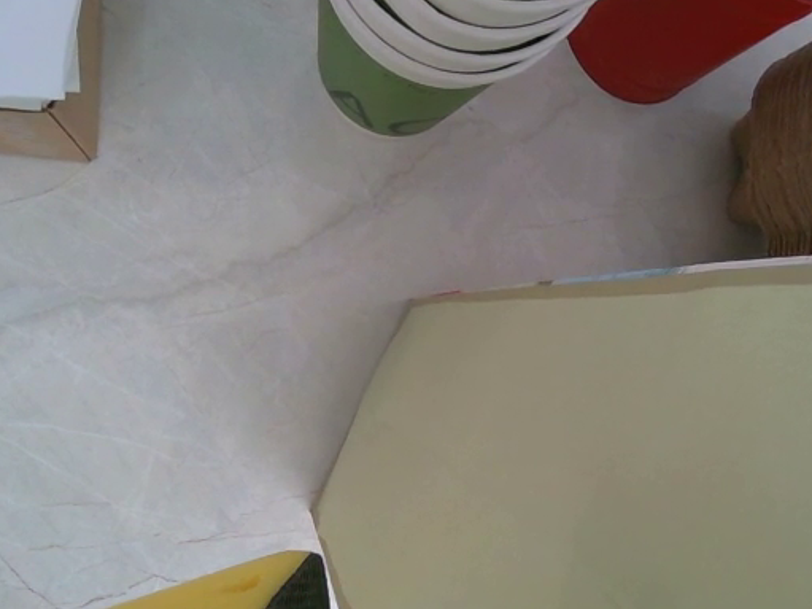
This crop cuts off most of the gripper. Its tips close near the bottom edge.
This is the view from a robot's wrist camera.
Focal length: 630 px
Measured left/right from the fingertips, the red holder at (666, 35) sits 3 in right.
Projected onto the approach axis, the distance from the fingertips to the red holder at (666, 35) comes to 10 in.
